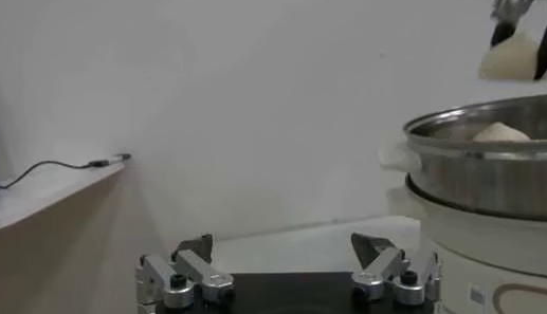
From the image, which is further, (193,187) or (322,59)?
(193,187)

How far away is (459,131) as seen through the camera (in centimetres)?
52.5

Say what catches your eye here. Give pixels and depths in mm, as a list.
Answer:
- steamer (515, 168): 304 mm

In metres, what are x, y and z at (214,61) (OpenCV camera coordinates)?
(-0.118, -0.189, 0.689)

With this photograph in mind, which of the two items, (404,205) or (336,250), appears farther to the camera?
(336,250)

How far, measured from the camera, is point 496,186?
12.57 inches

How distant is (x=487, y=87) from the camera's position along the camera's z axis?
67.6 centimetres

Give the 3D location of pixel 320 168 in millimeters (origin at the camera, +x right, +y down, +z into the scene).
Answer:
(95, 24, 720)

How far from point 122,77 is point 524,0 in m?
0.67

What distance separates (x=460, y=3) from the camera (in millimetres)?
649

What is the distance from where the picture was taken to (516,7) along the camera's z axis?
421 millimetres

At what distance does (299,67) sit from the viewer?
2.242 feet

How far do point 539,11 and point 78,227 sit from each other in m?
1.03

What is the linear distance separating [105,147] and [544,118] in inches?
30.86

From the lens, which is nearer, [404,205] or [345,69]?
[404,205]

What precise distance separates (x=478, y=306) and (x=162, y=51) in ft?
2.16

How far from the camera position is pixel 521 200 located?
30.8 cm

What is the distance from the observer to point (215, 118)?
710mm
